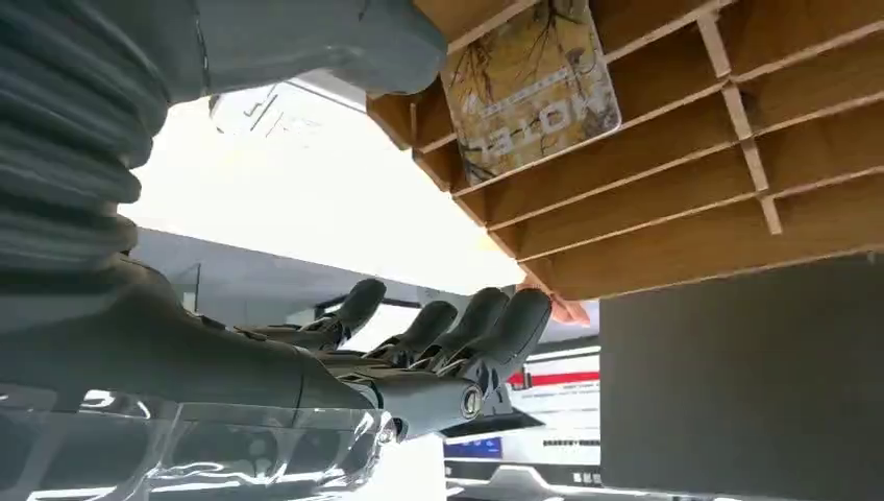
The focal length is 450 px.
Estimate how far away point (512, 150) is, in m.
0.14
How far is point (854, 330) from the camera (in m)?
0.22
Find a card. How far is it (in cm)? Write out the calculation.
Pixel: (526, 88)
Endpoints: (451, 115), (601, 56)
Size in pixels = sqrt((601 - 451)^2 + (115 - 56)^2) = 161 px
Real size: about 5.2 cm
Distance from the camera = focal length * real size / size in pixels = 450 * 5.2 / 161 = 14.5 cm
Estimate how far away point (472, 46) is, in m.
0.15
